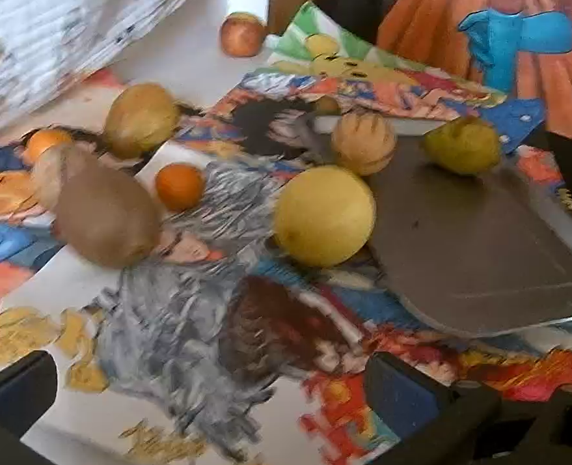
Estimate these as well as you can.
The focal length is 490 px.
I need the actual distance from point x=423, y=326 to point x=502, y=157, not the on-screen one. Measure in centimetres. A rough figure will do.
About 27cm
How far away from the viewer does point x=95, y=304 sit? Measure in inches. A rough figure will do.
About 8in
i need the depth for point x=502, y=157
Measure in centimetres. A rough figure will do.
About 44cm
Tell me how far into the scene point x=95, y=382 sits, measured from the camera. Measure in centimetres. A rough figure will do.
About 17cm
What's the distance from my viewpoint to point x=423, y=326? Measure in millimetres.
About 251mm
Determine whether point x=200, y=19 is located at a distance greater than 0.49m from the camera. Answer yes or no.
Yes
